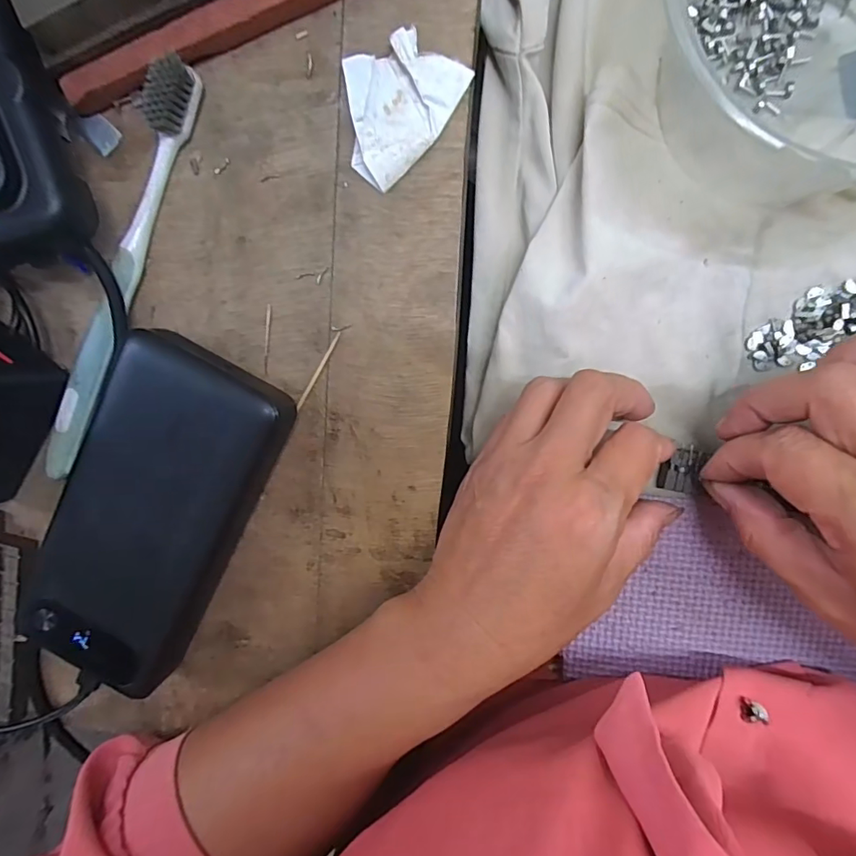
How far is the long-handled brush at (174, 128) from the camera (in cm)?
20.3
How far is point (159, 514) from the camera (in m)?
0.198
